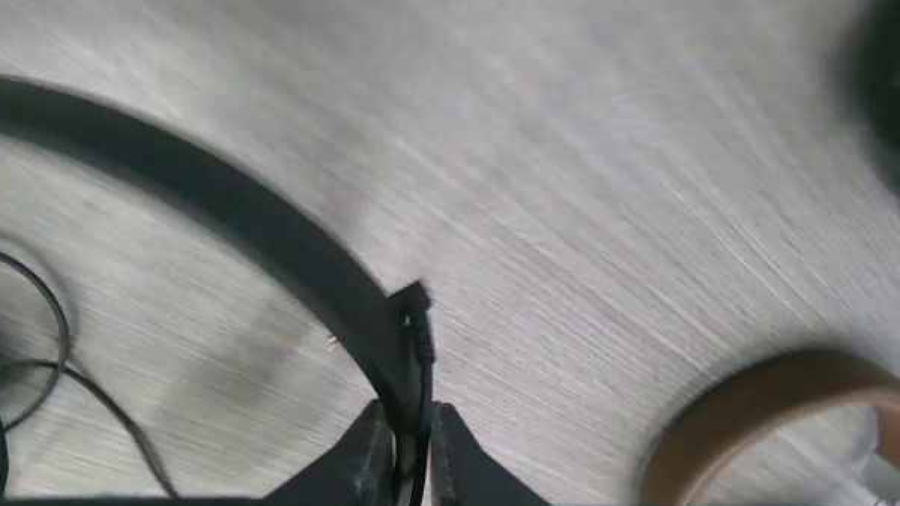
To line up with the thin headband located at (287, 233), the gripper must shift left.
The sideways correction needed to align the end effector with the brown headband located at (780, 410) is 16 centimeters right.
The forward offset of the brown headband located at (780, 410) from the gripper's fingertips along the tool axis is 6 centimeters.
